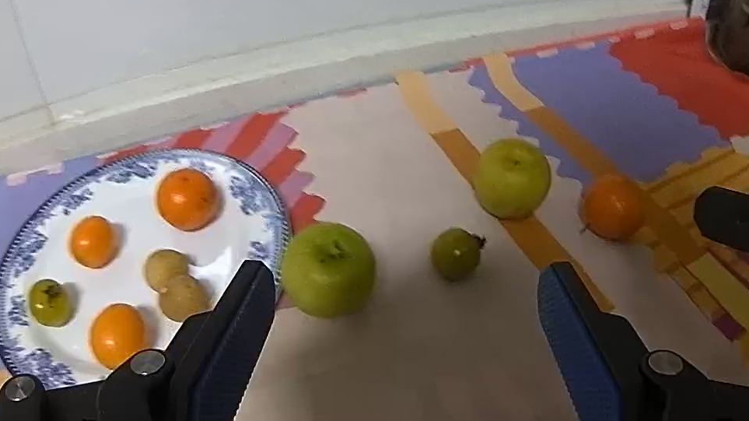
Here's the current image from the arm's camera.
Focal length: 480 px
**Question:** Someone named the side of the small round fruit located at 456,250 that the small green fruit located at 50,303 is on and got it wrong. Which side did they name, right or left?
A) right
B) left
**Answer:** A

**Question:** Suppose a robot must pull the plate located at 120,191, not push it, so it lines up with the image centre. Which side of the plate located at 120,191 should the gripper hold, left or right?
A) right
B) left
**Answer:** A

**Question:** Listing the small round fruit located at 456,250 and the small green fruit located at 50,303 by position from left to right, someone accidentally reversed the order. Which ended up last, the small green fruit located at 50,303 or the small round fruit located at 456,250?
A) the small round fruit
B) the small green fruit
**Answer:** B

